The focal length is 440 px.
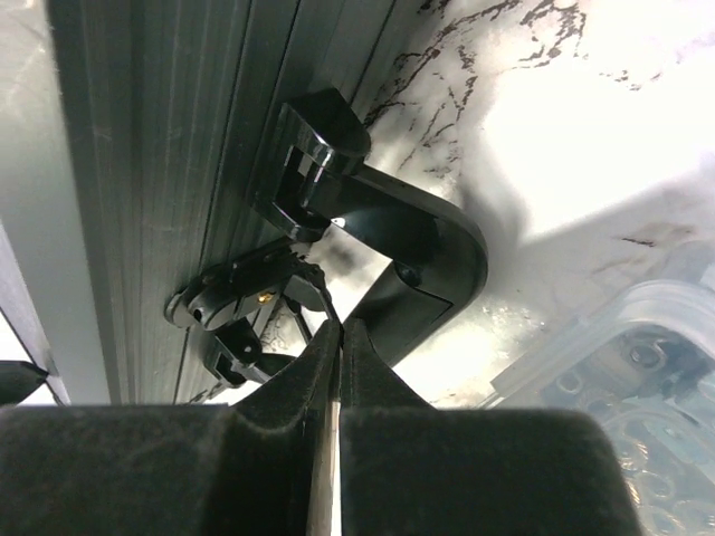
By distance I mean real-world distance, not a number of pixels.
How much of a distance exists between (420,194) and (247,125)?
45 mm

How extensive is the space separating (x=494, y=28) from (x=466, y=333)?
0.092 meters

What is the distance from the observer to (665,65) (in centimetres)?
8.6

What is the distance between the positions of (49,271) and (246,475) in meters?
0.082

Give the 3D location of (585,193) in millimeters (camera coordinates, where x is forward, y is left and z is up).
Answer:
(106, -55, 19)

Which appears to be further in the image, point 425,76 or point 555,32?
point 425,76

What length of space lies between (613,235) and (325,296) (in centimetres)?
9.4

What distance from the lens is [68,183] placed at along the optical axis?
2.92 inches

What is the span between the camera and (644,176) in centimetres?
9.6

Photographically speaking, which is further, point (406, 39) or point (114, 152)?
point (406, 39)

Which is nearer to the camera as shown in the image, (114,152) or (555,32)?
(114,152)

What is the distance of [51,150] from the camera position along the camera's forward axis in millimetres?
68

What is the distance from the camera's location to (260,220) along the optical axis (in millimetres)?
132

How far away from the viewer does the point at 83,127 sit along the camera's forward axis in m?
0.067

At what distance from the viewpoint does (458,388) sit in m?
0.165

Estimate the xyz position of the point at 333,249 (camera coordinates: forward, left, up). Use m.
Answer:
(0.179, 0.011, 0.008)

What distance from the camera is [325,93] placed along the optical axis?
0.334ft

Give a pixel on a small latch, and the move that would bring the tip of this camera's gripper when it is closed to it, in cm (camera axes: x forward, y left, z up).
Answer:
(240, 304), offset (-0.2, 3.4, 0.8)
